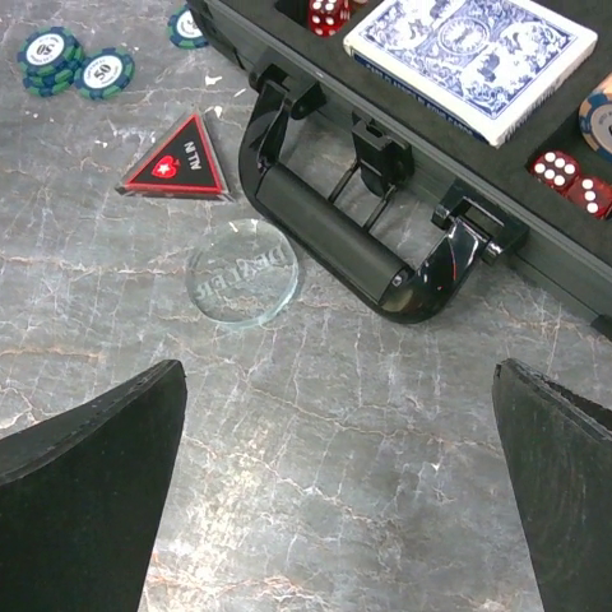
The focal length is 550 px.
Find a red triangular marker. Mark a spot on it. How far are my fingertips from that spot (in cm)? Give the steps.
Where the fingertips would meet: pixel (338, 370), depth: about 15.0 cm
Red triangular marker: pixel (176, 172), depth: about 30.6 cm
Forward = object depth - fingertip depth = 30.6 - 15.0 = 15.6 cm
Right of the fingertips: about -9.2 cm
Down from the fingertips: about -9.2 cm
Straight-line distance = sqrt(forward^2 + right^2 + down^2) = sqrt(15.6^2 + (-9.2)^2 + (-9.2)^2) = 20.3 cm
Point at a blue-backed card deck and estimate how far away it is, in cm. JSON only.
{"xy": [480, 56], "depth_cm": 23.6}
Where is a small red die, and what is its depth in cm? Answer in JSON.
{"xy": [588, 194], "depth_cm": 21.8}
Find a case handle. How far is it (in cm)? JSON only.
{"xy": [408, 293], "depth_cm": 24.1}
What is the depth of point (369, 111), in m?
0.244
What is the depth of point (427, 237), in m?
0.276
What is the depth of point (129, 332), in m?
0.284
